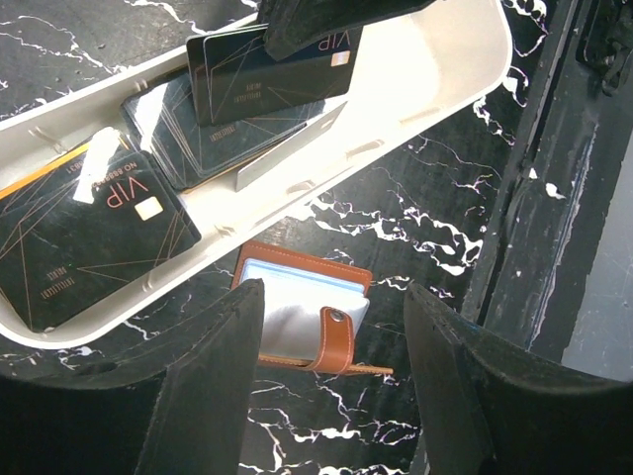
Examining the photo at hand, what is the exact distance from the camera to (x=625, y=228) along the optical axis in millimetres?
454

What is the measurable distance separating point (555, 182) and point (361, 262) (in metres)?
0.228

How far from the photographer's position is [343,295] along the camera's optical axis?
1.068ft

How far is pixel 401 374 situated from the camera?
0.366 metres

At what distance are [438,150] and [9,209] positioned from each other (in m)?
0.299

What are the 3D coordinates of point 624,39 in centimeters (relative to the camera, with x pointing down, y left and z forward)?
(-20.4, -31.7, 42.0)

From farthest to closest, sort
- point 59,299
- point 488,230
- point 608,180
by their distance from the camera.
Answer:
point 608,180 > point 488,230 > point 59,299

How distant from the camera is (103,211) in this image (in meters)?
0.212

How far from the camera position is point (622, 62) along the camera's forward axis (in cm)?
42.2

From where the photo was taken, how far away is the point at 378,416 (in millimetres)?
362

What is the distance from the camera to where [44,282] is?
0.675 ft

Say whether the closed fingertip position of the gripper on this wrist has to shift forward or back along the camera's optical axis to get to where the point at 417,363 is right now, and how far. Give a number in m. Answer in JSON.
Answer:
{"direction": "back", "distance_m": 0.028}

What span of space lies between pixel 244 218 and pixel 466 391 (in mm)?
248

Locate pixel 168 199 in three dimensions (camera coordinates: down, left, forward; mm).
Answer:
(-19, 75, 223)

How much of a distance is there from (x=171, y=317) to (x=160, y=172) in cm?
11.7

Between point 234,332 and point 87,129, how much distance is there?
0.188m

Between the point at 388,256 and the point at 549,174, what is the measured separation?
199 millimetres

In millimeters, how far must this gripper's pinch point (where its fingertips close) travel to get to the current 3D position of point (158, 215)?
116

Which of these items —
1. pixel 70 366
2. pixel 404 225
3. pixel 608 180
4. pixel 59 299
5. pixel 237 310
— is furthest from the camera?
pixel 608 180

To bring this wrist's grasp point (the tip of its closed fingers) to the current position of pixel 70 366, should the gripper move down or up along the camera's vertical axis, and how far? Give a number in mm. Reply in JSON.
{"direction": "down", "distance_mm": 63}

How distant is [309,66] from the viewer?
227 mm

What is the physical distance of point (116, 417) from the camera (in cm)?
5.2

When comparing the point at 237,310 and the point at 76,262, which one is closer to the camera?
the point at 237,310

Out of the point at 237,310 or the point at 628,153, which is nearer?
the point at 237,310

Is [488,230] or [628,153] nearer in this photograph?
[488,230]

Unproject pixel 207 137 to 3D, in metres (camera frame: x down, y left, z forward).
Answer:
(-0.055, 0.060, 0.238)

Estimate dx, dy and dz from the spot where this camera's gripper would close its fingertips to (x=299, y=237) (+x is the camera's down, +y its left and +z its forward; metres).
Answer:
(-0.019, 0.018, 0.175)
